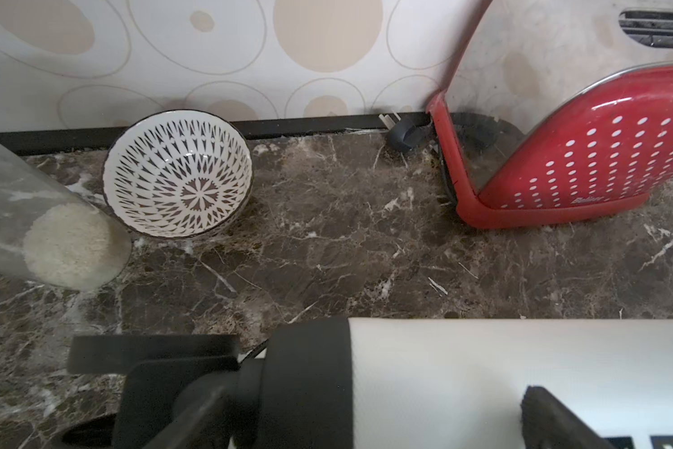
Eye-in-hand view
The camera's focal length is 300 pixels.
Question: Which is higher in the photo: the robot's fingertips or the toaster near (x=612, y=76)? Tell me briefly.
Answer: The toaster near (x=612, y=76) is higher in the photo.

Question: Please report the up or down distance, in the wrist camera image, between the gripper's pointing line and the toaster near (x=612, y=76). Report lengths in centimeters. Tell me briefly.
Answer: 8cm up.

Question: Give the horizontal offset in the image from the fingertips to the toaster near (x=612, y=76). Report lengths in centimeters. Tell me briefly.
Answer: Just about 16cm to the right.

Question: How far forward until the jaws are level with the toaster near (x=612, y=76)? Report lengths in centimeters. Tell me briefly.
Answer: Around 17cm to go.

